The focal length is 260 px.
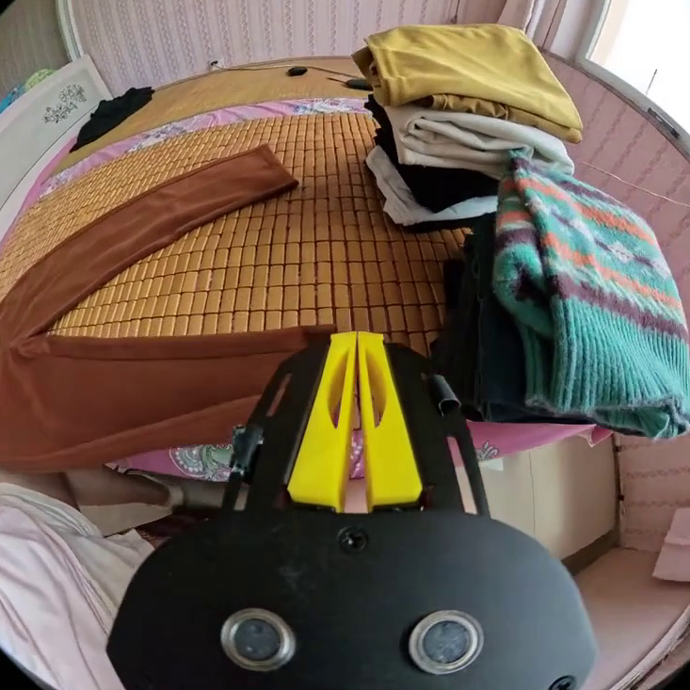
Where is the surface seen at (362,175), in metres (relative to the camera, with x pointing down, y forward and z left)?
(-0.382, 0.521, -0.039)

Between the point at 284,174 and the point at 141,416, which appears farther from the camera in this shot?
the point at 284,174

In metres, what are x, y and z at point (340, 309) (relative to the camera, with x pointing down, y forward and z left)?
(-0.054, 0.398, 0.007)

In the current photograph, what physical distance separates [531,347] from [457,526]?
239mm

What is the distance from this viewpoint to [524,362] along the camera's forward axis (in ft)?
0.750

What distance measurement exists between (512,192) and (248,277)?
1.348ft

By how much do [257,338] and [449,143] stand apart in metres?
0.385

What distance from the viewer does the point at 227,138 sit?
602 millimetres

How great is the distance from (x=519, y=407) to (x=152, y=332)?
20.64 inches

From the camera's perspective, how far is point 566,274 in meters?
0.185

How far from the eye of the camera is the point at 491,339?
248 millimetres

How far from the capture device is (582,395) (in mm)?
175

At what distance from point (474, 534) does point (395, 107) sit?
398mm

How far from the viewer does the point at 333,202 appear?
48.4 centimetres

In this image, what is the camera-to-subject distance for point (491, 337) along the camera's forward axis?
0.816 ft

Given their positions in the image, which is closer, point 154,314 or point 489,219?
point 489,219

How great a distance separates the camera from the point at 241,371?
0.349 m

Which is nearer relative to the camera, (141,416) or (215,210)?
(141,416)

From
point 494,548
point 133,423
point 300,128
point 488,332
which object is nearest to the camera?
point 494,548

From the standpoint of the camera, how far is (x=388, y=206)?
1.465ft

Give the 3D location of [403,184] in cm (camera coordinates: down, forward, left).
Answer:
(-30.8, 44.2, -11.2)

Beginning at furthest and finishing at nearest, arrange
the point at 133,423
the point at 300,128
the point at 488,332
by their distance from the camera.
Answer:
the point at 300,128 > the point at 133,423 > the point at 488,332

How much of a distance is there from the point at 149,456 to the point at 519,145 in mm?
720
